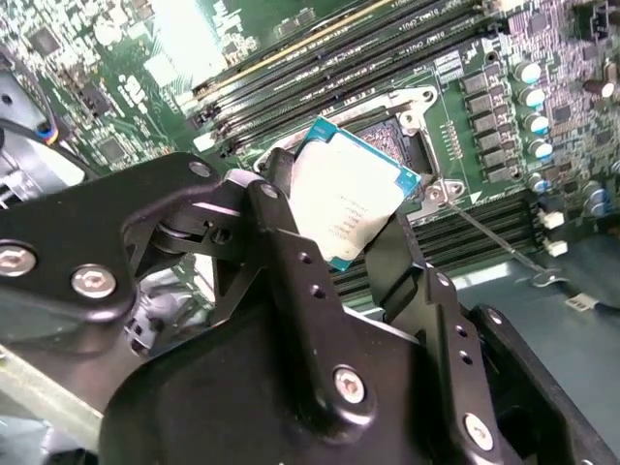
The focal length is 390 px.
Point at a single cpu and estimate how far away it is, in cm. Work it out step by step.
Position in the image: (350, 199)
Endpoints: (293, 168), (383, 225)
Apparent span = √((383 − 293)² + (225 − 168)²) = 107 px
True span ≈ 4.3 cm
Depth = focal length × true span ÷ apparent span = 390 × 4.3 ÷ 107 = 15.7 cm
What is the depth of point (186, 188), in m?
0.098
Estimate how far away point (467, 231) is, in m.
0.228
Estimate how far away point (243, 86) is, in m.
0.190
